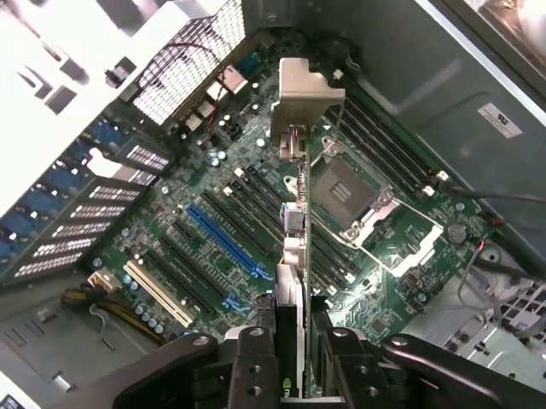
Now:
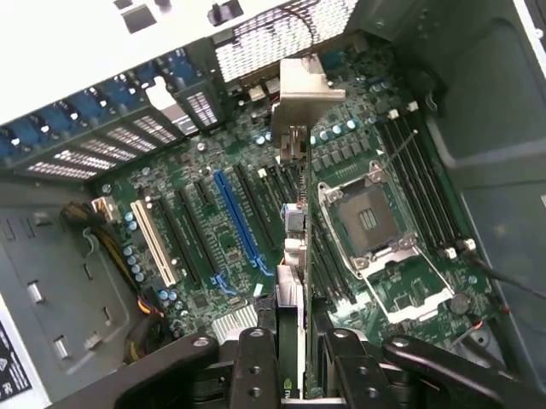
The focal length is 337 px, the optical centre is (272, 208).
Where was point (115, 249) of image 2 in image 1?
[126, 313]
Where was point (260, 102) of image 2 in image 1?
[200, 128]
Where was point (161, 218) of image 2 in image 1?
[156, 268]
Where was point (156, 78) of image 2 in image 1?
[91, 151]
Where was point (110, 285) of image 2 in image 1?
[134, 347]
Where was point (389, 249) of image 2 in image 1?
[372, 210]
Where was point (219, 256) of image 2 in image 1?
[222, 280]
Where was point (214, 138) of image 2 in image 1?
[173, 177]
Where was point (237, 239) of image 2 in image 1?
[231, 258]
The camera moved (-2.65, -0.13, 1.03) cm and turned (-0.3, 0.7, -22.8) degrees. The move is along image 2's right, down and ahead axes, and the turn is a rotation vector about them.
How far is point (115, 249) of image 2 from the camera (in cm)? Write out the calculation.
Match in image 1: (126, 313)
Lens distortion: small
Corrected for the turn = (126, 313) rotated by (0.3, -0.7, 22.8) degrees = (92, 246)
Parallax in x = 92 - 115 = -23 px
Pixels from centre = 92 - 272 = -180 px
Depth = (focal length * move right - pixels from centre * move ahead) / parallax = (337 * (-2.65) - (-180) * 1.03) / (-23) = (-893.05 - (-185.4)) / (-23) = -707.65 / (-23) = 30.8 cm
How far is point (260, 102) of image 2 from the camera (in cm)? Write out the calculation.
Match in image 1: (200, 128)
Lens distortion: small
Corrected for the turn = (200, 128) rotated by (0.3, -0.7, 22.8) degrees = (233, 103)
Parallax in x = 233 - 260 = -27 px
Pixels from centre = 233 - 272 = -39 px
Depth = (focal length * move right - pixels from centre * move ahead) / parallax = (337 * (-2.65) - (-39) * 1.03) / (-27) = (-893.05 - (-40.17)) / (-27) = -852.88 / (-27) = 31.6 cm
